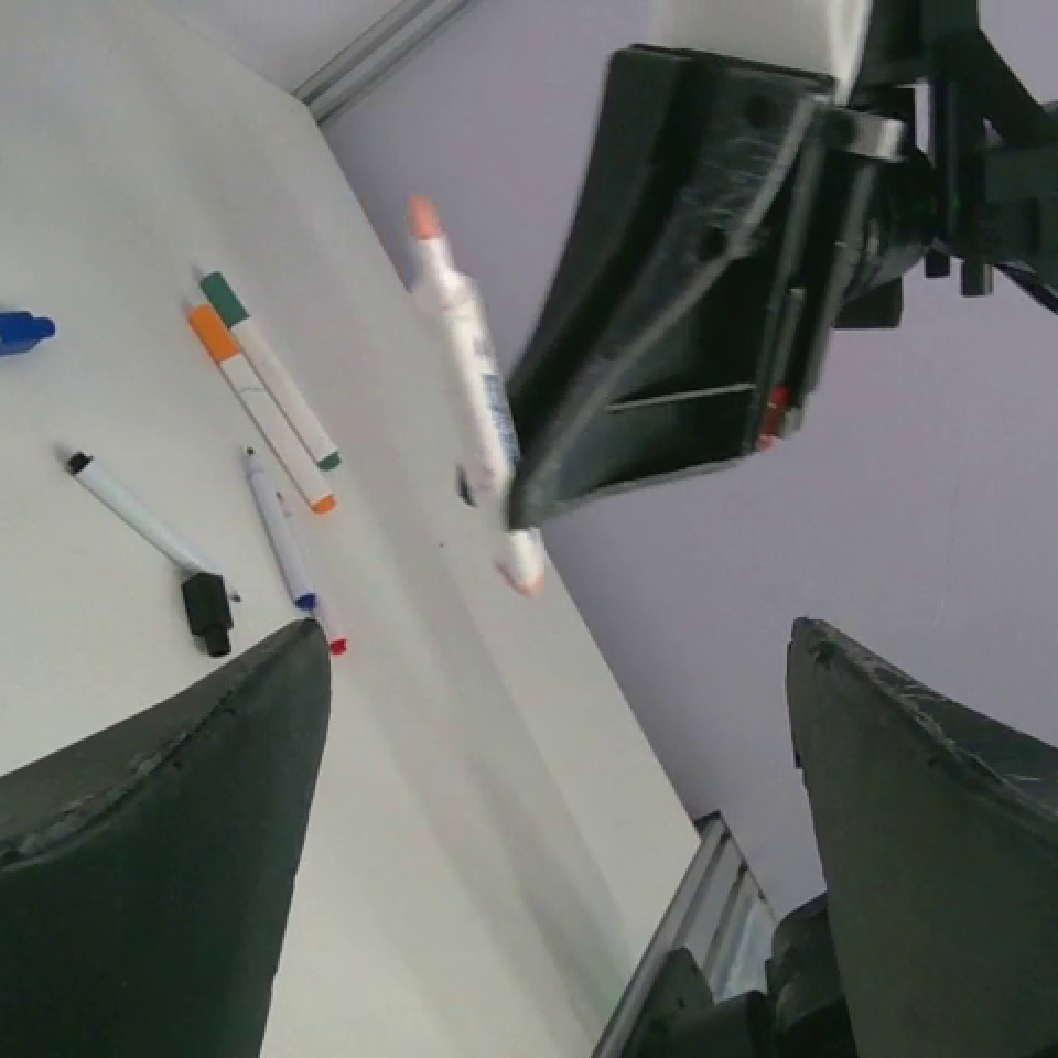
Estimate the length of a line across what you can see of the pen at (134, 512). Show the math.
Actual span ≈ 6.6 cm
Opposite edges: (71, 457), (202, 571)
Apparent span = √((202 − 71)² + (571 − 457)²) = 174 px
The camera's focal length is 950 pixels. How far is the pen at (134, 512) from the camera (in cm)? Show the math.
Depth = focal length × actual span / apparent span = 950 × 6.6 / 174 = 36.0 cm
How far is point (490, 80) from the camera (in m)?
0.815
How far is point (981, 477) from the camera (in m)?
0.721
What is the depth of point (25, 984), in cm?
6.6
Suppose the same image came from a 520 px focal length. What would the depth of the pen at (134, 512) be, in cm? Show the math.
Depth = focal length × actual span / apparent span = 520 × 6.6 / 174 = 19.7 cm
